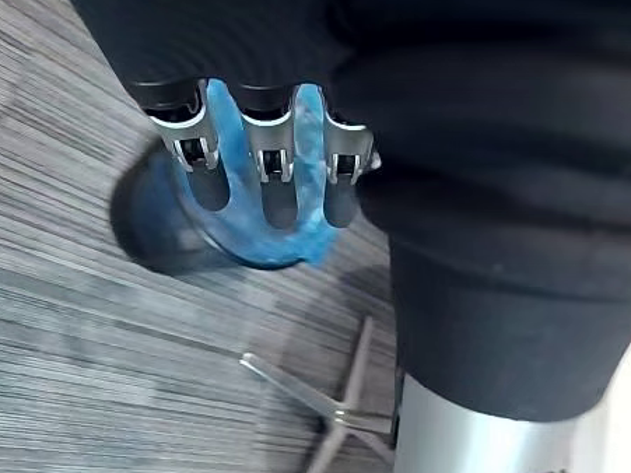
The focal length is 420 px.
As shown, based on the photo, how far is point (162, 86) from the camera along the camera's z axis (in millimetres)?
113

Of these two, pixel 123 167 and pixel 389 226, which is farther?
pixel 123 167

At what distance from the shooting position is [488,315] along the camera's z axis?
66mm

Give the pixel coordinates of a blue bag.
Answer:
[253,202]

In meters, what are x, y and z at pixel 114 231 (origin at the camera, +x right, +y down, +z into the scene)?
(-0.288, -0.004, 0.652)

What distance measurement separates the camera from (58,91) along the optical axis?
63.1 cm

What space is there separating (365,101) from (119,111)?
0.697 m

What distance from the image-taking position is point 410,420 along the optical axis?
0.089 metres

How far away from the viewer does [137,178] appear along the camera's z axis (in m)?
0.624

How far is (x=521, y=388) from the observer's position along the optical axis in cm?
7.1

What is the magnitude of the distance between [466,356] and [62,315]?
2.094 ft

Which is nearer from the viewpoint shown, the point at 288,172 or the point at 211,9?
the point at 211,9

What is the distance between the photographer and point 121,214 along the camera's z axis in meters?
0.648

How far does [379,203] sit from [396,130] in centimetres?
1.3

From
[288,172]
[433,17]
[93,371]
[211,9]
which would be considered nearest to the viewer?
[433,17]

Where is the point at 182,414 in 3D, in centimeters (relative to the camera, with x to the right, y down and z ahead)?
(-20.9, 28.2, 67.2)

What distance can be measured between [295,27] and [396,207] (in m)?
0.034

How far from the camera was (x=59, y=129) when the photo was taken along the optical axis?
625 millimetres
